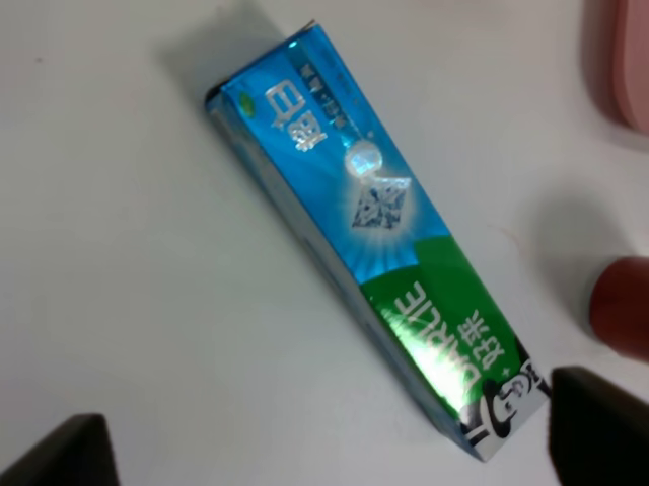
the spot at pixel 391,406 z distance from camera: 0.358 m.
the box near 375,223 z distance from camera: 0.296 m.
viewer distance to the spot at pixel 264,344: 0.326 m.
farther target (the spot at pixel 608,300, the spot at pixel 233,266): The spot at pixel 608,300.
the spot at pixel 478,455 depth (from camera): 0.333 m.
